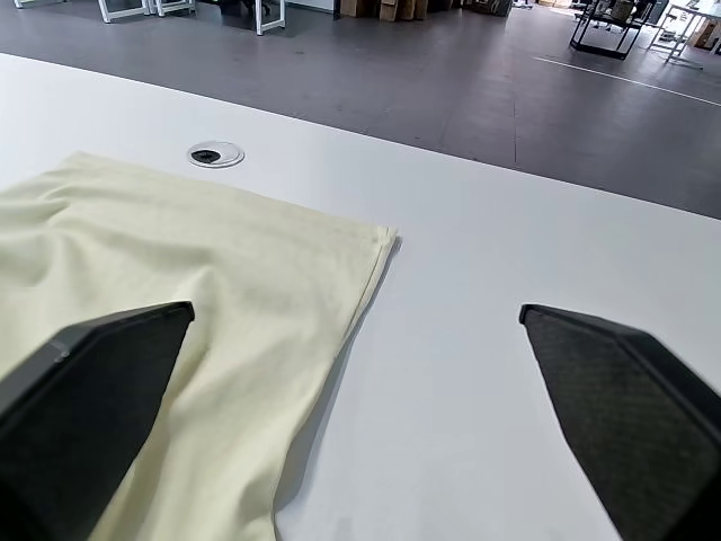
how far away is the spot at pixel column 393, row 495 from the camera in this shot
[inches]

7.0 inches

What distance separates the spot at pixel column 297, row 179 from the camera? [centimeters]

36.8 centimeters

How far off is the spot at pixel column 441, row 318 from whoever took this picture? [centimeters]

26.0 centimeters

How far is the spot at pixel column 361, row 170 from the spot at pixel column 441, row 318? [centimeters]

21.3 centimeters

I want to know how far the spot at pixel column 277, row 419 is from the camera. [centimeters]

19.7 centimeters

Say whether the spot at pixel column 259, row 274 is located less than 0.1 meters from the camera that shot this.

no

